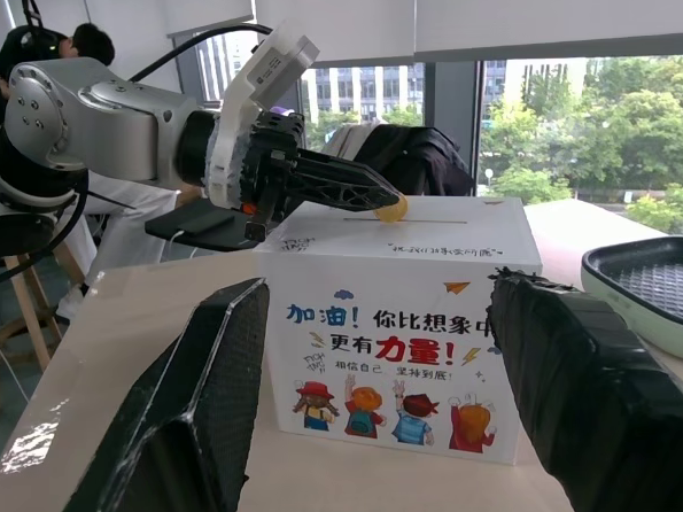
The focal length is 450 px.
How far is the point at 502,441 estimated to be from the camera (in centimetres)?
29.1

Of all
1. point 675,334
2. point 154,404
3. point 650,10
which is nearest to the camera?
point 154,404

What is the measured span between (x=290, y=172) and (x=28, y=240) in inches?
9.53

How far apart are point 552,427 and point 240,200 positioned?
0.771 feet

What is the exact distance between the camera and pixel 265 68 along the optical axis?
0.243 metres

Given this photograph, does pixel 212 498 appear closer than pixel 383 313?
Yes

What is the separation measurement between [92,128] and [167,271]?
37.3 cm

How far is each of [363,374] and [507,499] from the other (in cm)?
11.8

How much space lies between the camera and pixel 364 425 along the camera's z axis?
31.5 cm

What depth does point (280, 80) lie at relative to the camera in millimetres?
251

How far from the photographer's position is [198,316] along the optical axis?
0.077m

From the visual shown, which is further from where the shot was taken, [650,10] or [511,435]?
[650,10]

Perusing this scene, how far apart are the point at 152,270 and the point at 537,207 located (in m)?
0.609

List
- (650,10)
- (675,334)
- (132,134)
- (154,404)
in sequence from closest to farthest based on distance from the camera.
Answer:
(154,404), (132,134), (675,334), (650,10)

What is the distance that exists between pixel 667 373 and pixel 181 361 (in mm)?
69

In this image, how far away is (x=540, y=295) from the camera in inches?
3.26

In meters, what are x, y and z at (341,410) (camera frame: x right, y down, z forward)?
(0.000, 0.107, 0.315)

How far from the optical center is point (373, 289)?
270mm

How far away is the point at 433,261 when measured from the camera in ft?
0.829

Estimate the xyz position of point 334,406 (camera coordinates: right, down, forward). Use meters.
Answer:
(-0.005, 0.105, 0.315)

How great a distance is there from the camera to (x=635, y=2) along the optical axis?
22.86 inches

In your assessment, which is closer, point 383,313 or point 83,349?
point 383,313

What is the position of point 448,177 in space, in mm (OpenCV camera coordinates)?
(245, -181, 1050)
